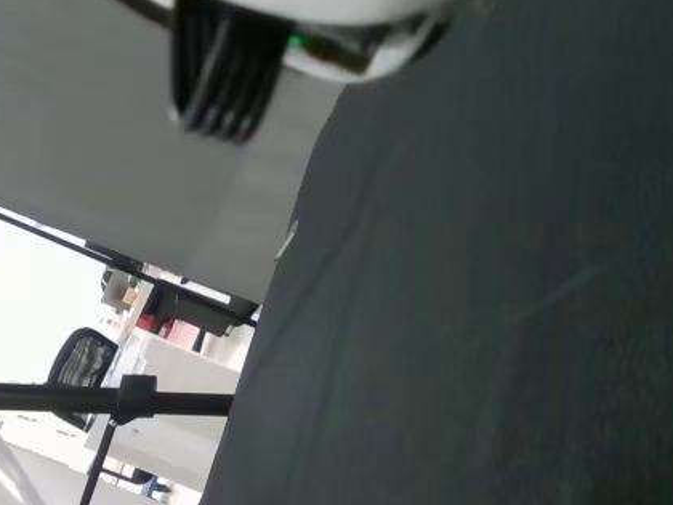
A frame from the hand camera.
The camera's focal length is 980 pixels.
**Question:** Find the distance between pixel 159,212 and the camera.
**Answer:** 197.6 cm.

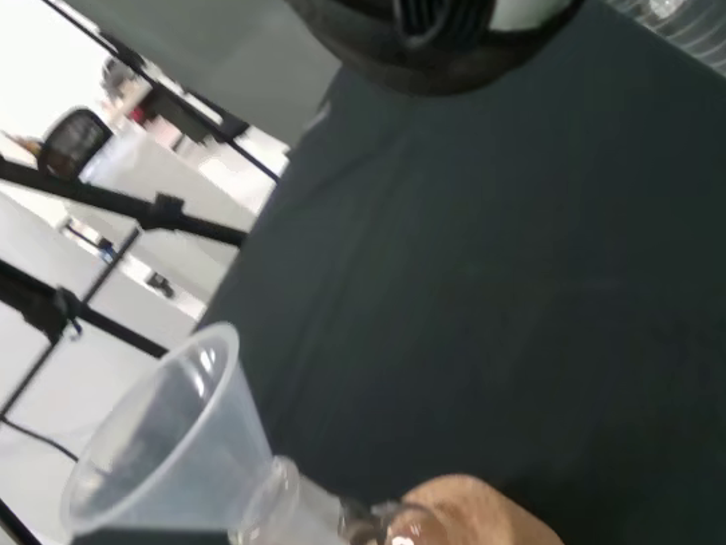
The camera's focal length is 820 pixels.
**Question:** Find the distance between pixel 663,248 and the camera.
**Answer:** 30.5 cm.

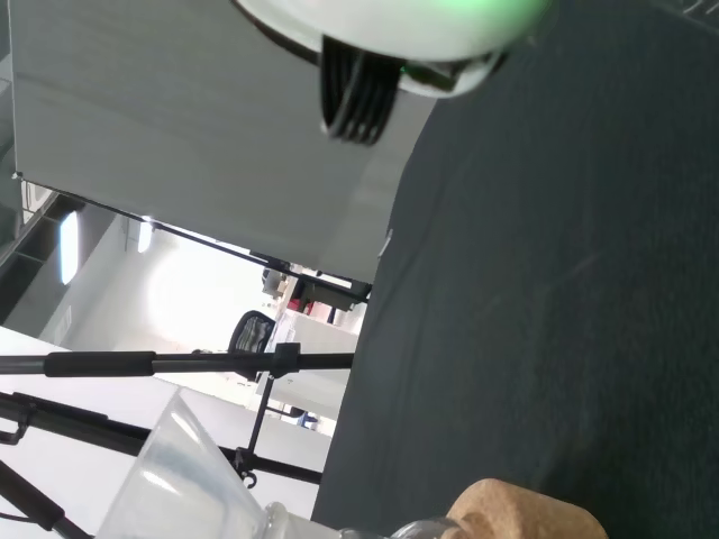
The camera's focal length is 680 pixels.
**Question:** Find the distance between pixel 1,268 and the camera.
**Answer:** 513.0 cm.

